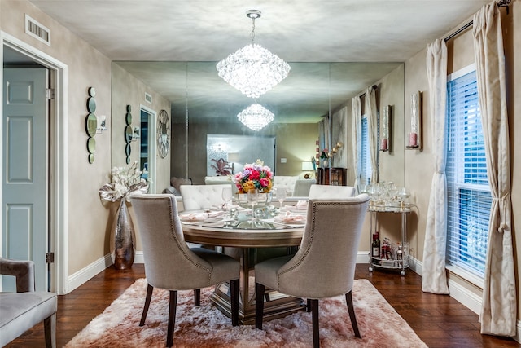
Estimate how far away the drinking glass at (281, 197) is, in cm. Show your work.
Opposite edges: (280, 187), (280, 208)
Physical size ≈ 17.2 cm
Size in pixels = 208 - 187 = 21 px
Focal length ≈ 370 px
Depth = focal length × physical size / size in pixels = 370 × 17.2 / 21 = 303.0 cm
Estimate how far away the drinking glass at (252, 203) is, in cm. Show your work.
Opposite edges: (253, 188), (253, 226)
Physical size ≈ 27.2 cm
Size in pixels = 226 - 188 = 38 px
Depth = focal length × physical size / size in pixels = 370 × 27.2 / 38 = 264.8 cm
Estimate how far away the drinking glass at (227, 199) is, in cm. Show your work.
Opposite edges: (227, 187), (227, 209)
Physical size ≈ 18.1 cm
Size in pixels = 209 - 187 = 22 px
Depth = focal length × physical size / size in pixels = 370 × 18.1 / 22 = 304.4 cm
